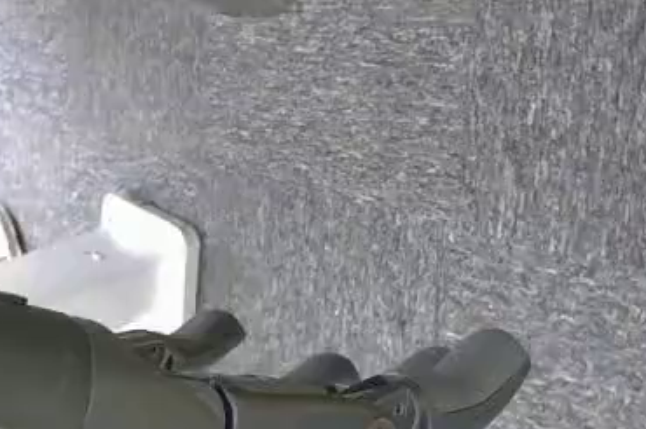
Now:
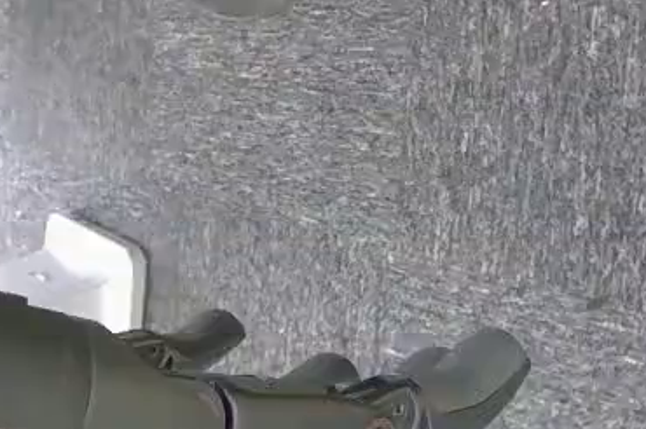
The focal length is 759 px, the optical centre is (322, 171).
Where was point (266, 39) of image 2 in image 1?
[322, 11]
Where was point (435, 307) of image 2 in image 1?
[498, 288]
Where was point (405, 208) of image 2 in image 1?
[467, 184]
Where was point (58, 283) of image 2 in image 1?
[112, 263]
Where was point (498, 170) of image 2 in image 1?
[567, 142]
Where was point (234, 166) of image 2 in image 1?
[289, 143]
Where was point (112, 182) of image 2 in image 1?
[167, 161]
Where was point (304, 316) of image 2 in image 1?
[360, 297]
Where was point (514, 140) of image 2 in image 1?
[585, 110]
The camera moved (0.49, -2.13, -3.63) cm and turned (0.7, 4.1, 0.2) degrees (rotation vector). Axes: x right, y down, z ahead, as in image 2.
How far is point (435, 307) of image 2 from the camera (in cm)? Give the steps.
Same point in image 1: (498, 288)
Lens distortion: small
With the camera's turn undone = (498, 288) rotated by (-0.7, -4.1, -0.2) degrees = (442, 295)
Parallax in y = 295 - 307 = -12 px
Pixels from centre = 295 - 171 = 124 px
Depth = (focal length × move down - pixels from centre × move ahead) / parallax = (759 × (-2.13) - 124 × (-3.63)) / (-12) = (-1616.67 - (-450.12)) / (-12) = -1166.55 / (-12) = 97.2 cm
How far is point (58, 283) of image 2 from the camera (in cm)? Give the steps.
Same point in image 1: (112, 263)
Lens distortion: small
With the camera's turn undone = (112, 263) rotated by (-0.7, -4.1, -0.2) degrees = (52, 275)
Parallax in y = 275 - 283 = -8 px, too small to triangulate
Depth by eye ≈ 143.0 cm
